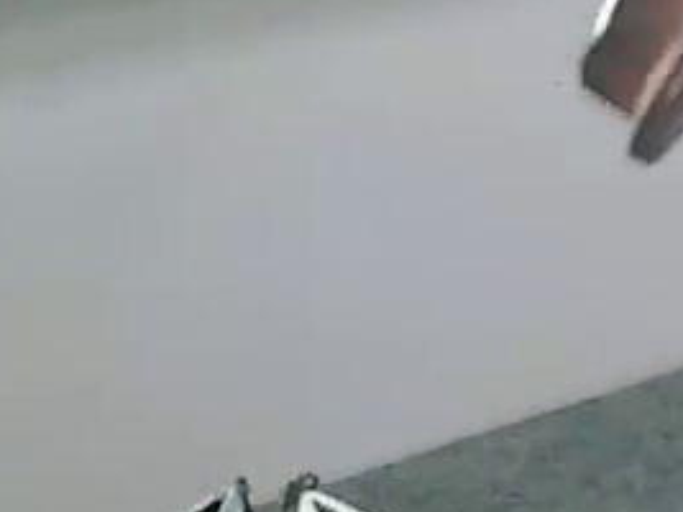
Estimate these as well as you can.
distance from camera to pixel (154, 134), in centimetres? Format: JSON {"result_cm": 45.6}
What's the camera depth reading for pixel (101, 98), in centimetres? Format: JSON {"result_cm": 44.5}
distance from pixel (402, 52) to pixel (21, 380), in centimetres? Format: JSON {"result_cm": 20.5}
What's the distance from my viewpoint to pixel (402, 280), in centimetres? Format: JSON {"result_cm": 51.2}
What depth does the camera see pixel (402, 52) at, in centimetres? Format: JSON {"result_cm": 48.4}
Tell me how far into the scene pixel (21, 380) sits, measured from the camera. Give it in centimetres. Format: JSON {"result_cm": 46.1}
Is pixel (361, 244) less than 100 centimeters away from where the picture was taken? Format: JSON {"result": true}
